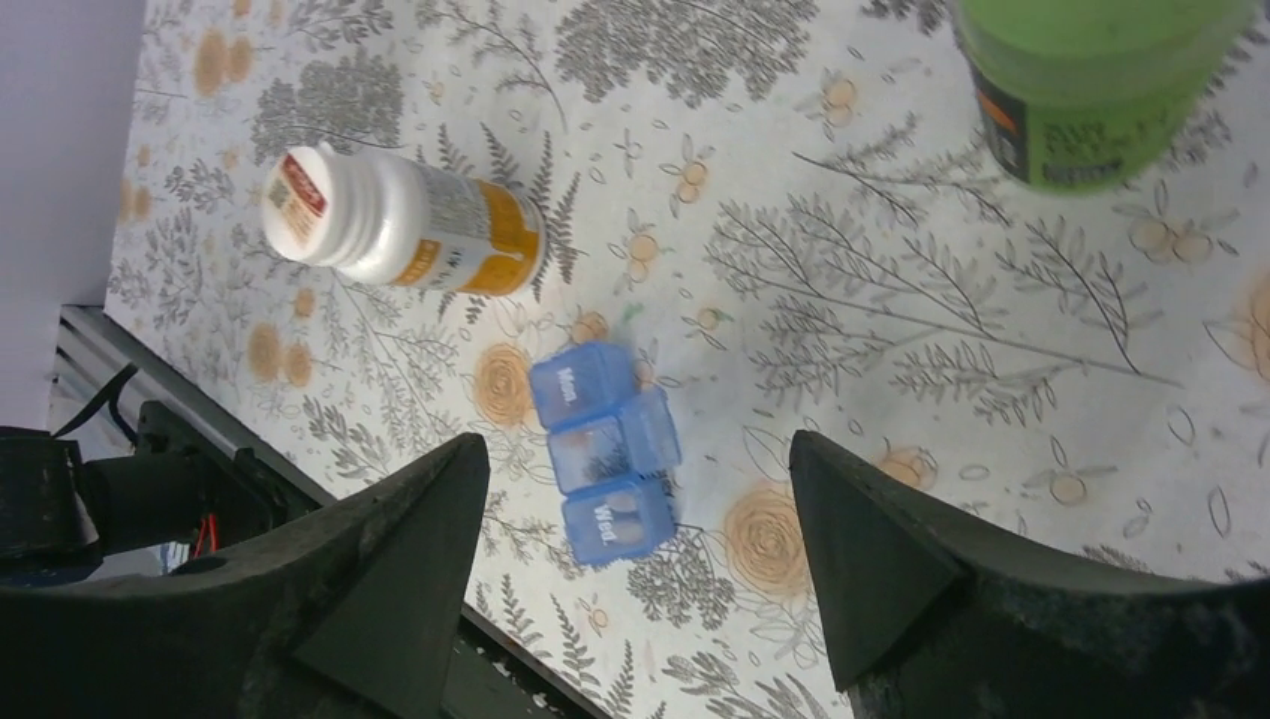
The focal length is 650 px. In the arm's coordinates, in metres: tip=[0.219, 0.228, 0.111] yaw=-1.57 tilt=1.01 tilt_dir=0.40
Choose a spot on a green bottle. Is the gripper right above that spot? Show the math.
Green bottle: pixel (1091, 68)
Going straight down, the gripper lands at: (794, 419)
Offset right in the picture: about 0.088 m
Offset up in the picture: about 0.067 m
Picture right, in the arm's axes = (cos(yaw), sin(yaw)) = (cos(-1.57), sin(-1.57)) = (0.001, -1.000)
Picture up, in the arm's axes = (-sin(yaw), cos(yaw)) = (1.000, 0.001)
Move = offset right * picture right + offset up * picture up = 0.088 * (0.001, -1.000) + 0.067 * (1.000, 0.001) = (0.067, -0.088) m
New position = tip + move = (0.219, 0.228) + (0.067, -0.088) = (0.286, 0.140) m
Length of the move = sqrt(0.067^2 + (-0.088)^2) = 0.111 m
Lined up (within 0.02 m)? 0.111 >= 0.02, so no
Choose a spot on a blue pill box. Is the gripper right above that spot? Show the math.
Blue pill box: pixel (619, 520)
Going straight down, the gripper lands at: (794, 419)
Offset right in the picture: about -0.063 m
Offset up in the picture: about -0.039 m
Picture right, in the arm's axes = (cos(yaw), sin(yaw)) = (cos(-1.57), sin(-1.57)) = (0.001, -1.000)
Picture up, in the arm's axes = (-sin(yaw), cos(yaw)) = (1.000, 0.001)
Move = offset right * picture right + offset up * picture up = -0.063 * (0.001, -1.000) + (-0.039) * (1.000, 0.001) = (-0.039, 0.063) m
New position = tip + move = (0.219, 0.228) + (-0.039, 0.063) = (0.180, 0.291) m
Length of the move = sqrt((-0.039)^2 + 0.063^2) = 0.074 m
Lined up (within 0.02 m)? 0.074 >= 0.02, so no
